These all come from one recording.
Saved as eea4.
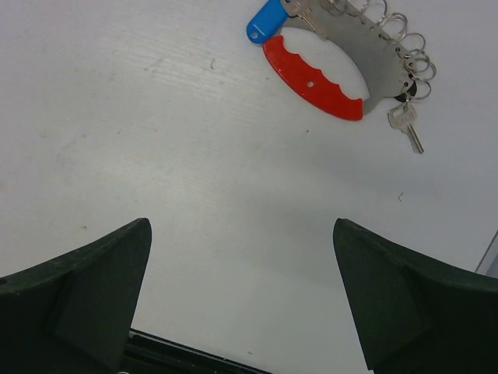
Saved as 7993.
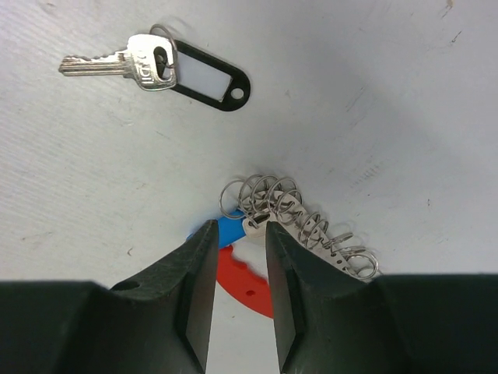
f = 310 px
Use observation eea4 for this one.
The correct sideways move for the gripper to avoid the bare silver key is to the left.
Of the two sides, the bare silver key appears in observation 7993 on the left.
